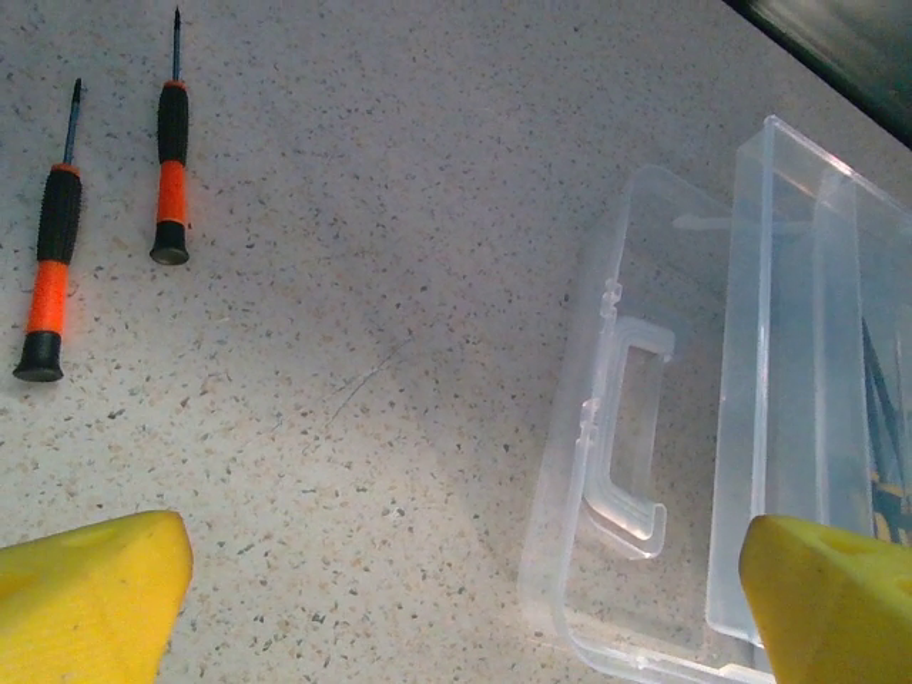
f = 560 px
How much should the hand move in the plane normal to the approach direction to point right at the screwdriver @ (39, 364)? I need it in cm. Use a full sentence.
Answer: In the tool frame, pointing the fingers straight at the screwdriver @ (39, 364) calls for a shift of 16.4 cm left and 3.1 cm down.
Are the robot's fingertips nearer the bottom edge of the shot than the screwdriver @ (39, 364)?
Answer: Yes.
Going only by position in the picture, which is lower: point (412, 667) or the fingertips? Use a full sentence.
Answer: Point (412, 667) is lower in the picture.
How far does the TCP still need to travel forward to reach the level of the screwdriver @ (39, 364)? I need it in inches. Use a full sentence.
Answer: The approach-axis offset between the TCP and the screwdriver @ (39, 364) is 4.5 in.
